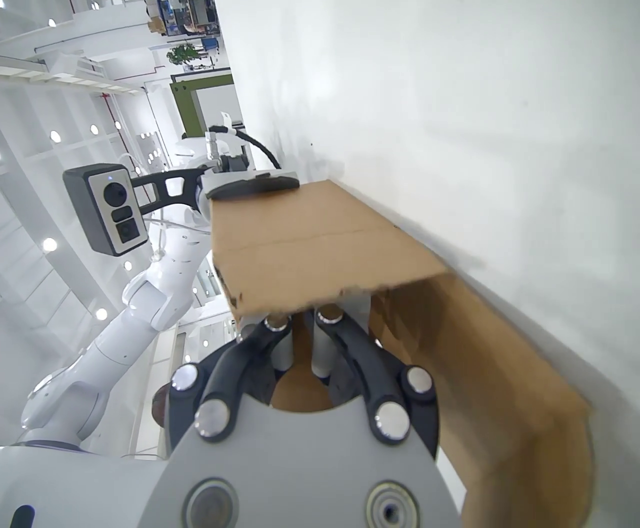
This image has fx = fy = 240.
In this image, which is closer: pixel [113, 249] or pixel [311, 286]?

pixel [311, 286]

In this image, which is closer: pixel [297, 452] or the carton at pixel [310, 244]?

pixel [297, 452]

In this image, which is closer: pixel [80, 54] or pixel [359, 14]?

pixel [359, 14]

In this image, which is closer: pixel [395, 194] or pixel [206, 118]?

pixel [395, 194]

Estimate the true distance between the carton at pixel [310, 244] and pixel [359, 14].

3 inches

What is the distance between pixel [113, 249] and pixel [297, 452], measured point to point?

8 inches

Find the distance between pixel [206, 118] and pixel [311, 286].

37 inches

